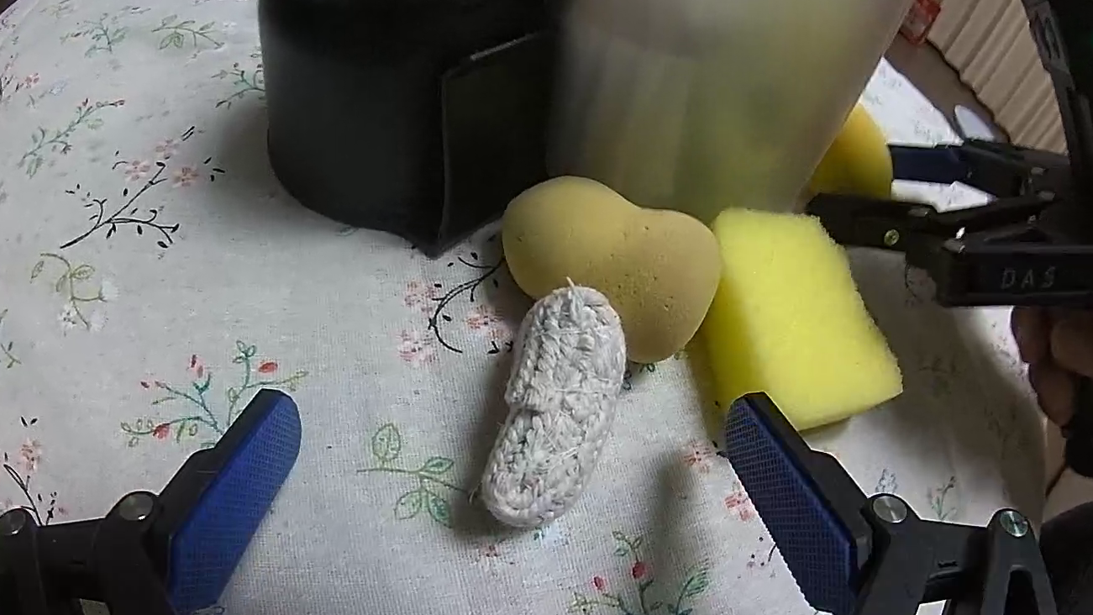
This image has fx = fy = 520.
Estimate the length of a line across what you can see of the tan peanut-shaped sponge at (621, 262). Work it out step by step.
Actual size ≈ 5.5 cm
Edges: (517, 196), (705, 316)
Apparent size = √((705 − 517)² + (316 − 196)²) = 223 px
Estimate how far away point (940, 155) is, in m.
0.18
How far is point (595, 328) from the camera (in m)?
0.10
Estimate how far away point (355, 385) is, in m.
0.12
